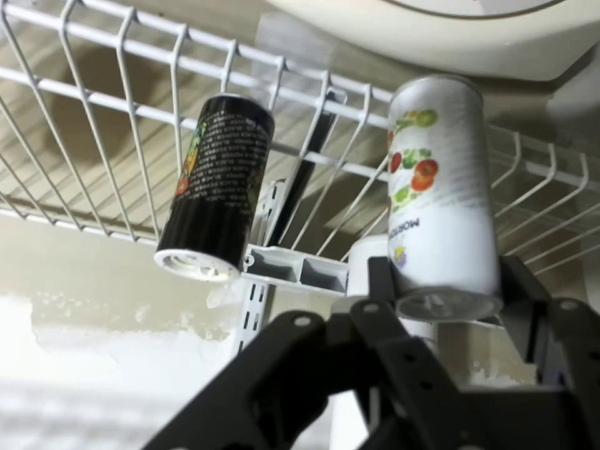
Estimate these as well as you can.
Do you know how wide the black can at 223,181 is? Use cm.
3.9 cm.
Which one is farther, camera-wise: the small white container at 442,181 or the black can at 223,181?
The black can.
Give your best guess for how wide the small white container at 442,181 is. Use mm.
36 mm.
